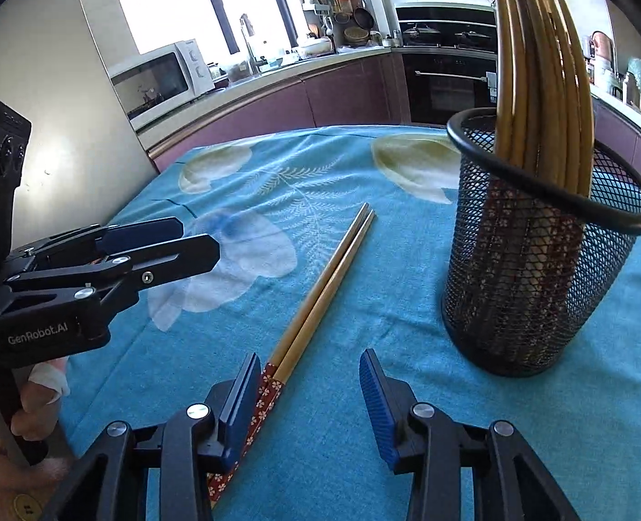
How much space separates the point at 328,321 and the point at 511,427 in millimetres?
108

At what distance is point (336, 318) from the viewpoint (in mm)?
150

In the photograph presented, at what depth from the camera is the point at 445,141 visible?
10.07 inches

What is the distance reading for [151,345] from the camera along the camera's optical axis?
16.3 cm

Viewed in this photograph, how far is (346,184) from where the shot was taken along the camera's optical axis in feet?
0.820

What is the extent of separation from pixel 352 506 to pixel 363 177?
0.815ft

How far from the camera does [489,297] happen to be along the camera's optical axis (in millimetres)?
100

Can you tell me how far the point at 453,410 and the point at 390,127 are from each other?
0.307 meters

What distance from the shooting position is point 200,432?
6.2cm

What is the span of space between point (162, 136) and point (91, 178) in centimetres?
24.9

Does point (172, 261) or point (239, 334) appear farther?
point (239, 334)

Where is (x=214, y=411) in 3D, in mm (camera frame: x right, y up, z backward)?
(-33, -47, -74)

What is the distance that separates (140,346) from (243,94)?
2.701 feet

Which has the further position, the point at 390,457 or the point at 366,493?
the point at 366,493

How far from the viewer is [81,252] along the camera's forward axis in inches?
4.81

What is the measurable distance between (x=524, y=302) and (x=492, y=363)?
0.118 ft

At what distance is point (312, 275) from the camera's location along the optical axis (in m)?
0.178

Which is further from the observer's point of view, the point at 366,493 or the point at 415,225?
the point at 415,225

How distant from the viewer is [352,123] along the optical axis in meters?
1.429

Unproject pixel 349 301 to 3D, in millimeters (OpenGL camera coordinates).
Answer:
(17, -23, -157)

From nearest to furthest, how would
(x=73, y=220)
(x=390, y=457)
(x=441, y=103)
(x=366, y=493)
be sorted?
(x=390, y=457) → (x=366, y=493) → (x=73, y=220) → (x=441, y=103)

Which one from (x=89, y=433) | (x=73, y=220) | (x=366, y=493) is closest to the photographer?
(x=366, y=493)

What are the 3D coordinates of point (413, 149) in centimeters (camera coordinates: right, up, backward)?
(9.5, 11.5, -26.0)
